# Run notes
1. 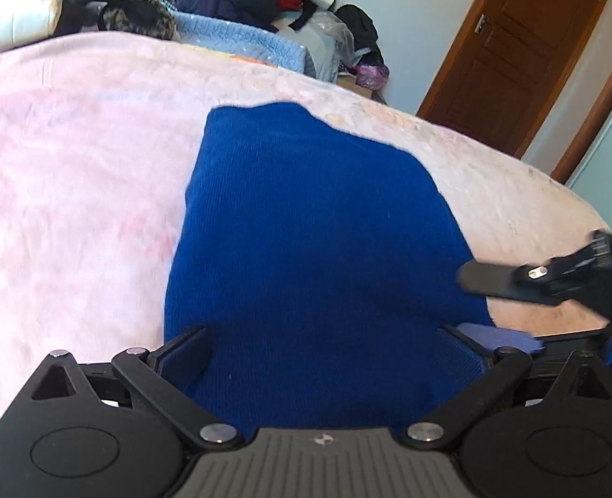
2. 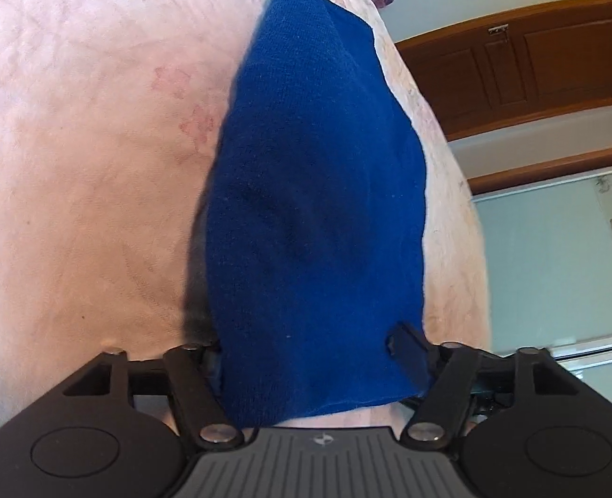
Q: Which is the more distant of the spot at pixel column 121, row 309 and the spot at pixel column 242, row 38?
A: spot at pixel column 242, row 38
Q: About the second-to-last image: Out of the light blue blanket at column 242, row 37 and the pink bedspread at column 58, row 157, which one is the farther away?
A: light blue blanket
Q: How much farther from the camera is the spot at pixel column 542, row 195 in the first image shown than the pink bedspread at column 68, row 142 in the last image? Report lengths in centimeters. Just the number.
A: 43.4
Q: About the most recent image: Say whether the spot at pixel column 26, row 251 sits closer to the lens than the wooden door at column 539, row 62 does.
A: Yes.
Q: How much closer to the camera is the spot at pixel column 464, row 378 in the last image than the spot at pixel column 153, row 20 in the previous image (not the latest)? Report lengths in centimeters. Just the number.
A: 38.1
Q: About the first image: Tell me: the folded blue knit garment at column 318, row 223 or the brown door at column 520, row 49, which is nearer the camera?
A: folded blue knit garment
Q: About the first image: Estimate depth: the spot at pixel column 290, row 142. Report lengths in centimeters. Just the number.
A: 26.6
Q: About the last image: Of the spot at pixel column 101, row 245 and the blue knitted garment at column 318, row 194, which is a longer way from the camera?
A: blue knitted garment at column 318, row 194
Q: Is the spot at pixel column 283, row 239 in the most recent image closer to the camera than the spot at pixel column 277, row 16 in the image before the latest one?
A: Yes.
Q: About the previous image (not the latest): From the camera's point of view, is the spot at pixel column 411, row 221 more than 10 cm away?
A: Yes.
